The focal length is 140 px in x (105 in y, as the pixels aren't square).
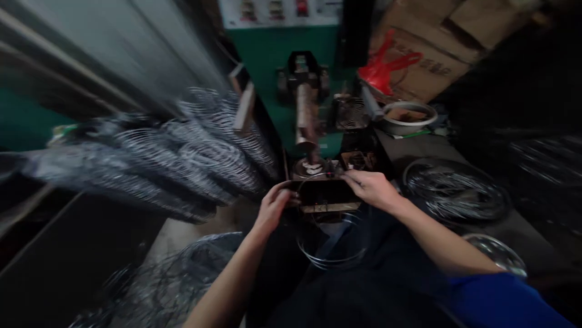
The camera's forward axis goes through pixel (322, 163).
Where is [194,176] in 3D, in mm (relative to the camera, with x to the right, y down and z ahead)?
(-617, 82, 685)

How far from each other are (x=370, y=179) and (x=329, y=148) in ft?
2.21

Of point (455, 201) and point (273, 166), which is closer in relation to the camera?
point (455, 201)

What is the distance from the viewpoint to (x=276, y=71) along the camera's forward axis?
17.17 inches

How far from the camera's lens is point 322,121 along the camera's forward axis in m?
0.65

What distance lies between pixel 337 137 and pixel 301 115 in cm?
52.7

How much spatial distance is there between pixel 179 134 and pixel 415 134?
3.919 ft

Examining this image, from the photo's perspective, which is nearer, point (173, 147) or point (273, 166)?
point (173, 147)

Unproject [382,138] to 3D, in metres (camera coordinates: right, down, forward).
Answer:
(0.365, -0.203, 0.872)

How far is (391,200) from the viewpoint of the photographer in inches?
10.06

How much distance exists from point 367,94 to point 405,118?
53.2cm

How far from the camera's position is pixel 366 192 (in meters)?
0.26

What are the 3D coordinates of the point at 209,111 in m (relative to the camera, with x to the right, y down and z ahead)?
(-0.519, -0.316, 0.655)

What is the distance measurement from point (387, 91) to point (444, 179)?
52.9cm

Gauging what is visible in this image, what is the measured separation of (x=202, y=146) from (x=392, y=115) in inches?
38.83

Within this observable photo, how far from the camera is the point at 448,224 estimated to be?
55.8 centimetres

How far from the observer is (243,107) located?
42.7cm

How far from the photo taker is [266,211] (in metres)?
0.31

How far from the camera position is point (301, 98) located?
371mm

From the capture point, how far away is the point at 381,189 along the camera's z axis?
25.5 cm
